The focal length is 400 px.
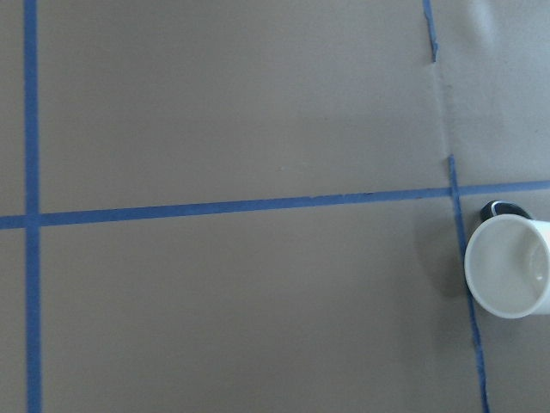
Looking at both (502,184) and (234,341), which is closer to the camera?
(234,341)

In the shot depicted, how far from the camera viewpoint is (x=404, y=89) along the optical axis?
0.429 m

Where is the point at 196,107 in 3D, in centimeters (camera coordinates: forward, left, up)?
(35.9, 7.1, 9.1)

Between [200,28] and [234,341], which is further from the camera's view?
[200,28]

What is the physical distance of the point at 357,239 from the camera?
1.272 feet

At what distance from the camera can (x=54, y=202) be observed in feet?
1.030

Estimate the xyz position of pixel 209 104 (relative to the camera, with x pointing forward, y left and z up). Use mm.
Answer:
(363, 60, 95)

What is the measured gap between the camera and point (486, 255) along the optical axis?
1.350 ft

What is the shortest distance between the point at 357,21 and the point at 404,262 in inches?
10.14

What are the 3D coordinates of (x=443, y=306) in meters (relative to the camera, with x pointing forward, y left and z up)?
(0.406, -0.171, -0.099)

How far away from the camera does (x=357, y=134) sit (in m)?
0.404

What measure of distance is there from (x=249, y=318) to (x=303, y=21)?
0.967 feet

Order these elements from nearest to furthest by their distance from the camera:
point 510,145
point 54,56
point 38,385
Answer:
point 38,385
point 54,56
point 510,145

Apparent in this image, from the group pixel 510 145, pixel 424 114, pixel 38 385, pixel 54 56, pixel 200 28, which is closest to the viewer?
pixel 38 385

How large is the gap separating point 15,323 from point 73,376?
0.058m

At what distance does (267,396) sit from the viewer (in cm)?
34.1

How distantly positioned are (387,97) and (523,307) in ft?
0.815

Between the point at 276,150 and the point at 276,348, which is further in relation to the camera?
the point at 276,150

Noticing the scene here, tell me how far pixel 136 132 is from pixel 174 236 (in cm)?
9.4

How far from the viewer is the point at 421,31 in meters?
0.448

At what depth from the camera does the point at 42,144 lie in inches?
12.50

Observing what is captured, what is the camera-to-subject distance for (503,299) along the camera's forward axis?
1.304ft

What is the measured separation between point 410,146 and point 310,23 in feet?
0.535
